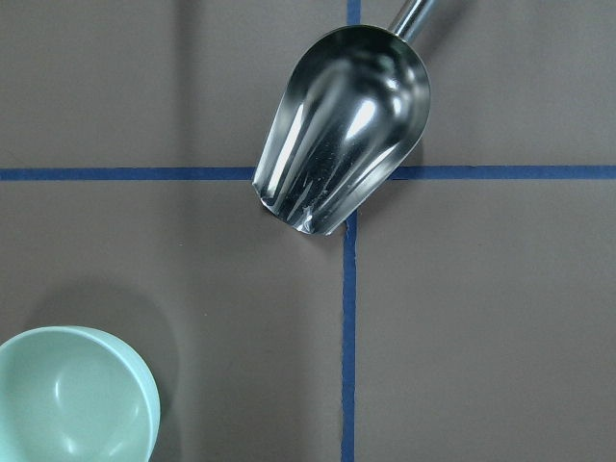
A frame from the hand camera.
(1) what's the real distance the surface at (342, 250) to the metal scoop at (342, 130)
[mm]
Solution: They're about 90 millimeters apart.
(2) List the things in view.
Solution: Metal scoop, pale green bowl, grey surface with blue lines
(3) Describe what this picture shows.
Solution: A shiny metal scoop and a pale green round container sit on a grey surface marked with crossing blue lines.
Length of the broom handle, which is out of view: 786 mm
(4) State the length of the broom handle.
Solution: The broom handle is 786 mm long.
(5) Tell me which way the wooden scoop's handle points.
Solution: The scoop is shiny metal, not wooden, and its handle points to the upper right.
